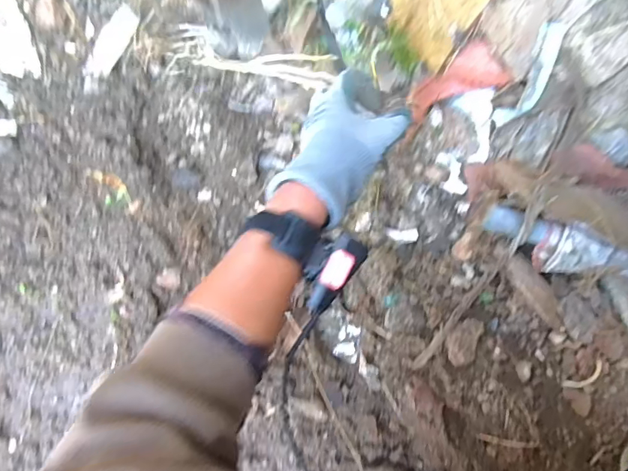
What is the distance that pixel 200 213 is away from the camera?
669 mm

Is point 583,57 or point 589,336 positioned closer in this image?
point 583,57

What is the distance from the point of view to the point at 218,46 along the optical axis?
0.582m

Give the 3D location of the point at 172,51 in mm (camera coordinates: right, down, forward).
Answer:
(-182, -238, 610)

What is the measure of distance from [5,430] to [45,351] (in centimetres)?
13.9

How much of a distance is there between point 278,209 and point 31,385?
0.596 metres

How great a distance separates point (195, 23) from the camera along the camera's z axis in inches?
23.45

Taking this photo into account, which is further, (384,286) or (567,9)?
(384,286)

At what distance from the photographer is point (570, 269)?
0.459 meters

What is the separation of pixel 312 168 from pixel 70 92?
499mm

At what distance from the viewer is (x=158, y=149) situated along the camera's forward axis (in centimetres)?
68.7

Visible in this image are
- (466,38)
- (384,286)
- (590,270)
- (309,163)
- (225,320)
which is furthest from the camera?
(384,286)

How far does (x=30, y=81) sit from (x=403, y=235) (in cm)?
59.5

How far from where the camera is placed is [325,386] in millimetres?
597

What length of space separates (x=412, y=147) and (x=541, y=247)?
20.1 centimetres

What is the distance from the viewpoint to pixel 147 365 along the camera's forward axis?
293 millimetres

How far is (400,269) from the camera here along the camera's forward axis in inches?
23.16

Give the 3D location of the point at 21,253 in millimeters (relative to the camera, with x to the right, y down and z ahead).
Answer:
(-444, 27, 730)

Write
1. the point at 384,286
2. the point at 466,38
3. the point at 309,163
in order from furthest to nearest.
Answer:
the point at 384,286 → the point at 466,38 → the point at 309,163

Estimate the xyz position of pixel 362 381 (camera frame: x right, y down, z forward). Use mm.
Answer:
(62, 184, 590)

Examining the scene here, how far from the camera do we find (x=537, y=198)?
0.422 metres

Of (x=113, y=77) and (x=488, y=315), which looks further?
(x=113, y=77)

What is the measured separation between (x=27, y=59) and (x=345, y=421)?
0.686 m
